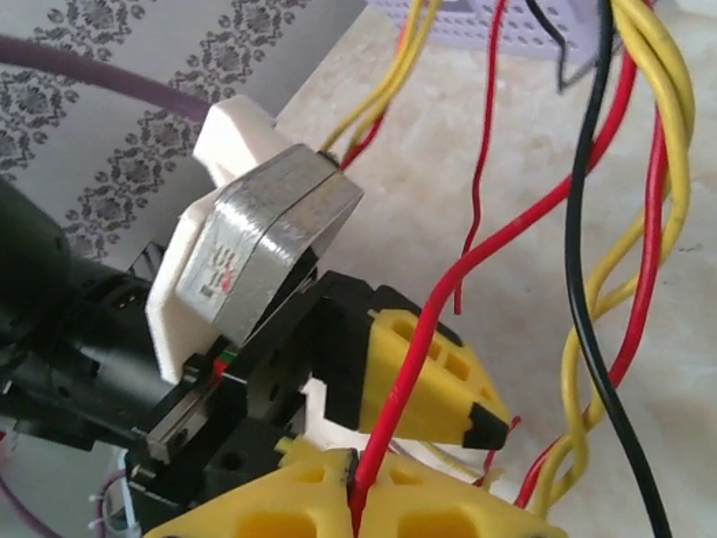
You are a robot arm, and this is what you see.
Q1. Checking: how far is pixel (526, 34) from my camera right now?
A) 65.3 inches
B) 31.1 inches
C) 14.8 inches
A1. C)

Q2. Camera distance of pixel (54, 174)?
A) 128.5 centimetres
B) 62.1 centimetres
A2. B)

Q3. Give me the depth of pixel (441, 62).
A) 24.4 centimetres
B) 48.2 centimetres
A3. B)

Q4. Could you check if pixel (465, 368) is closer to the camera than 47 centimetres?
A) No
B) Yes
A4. B)

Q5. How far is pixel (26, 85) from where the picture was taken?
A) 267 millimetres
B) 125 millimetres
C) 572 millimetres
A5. C)

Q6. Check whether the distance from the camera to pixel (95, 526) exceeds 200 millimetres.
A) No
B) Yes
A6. B)

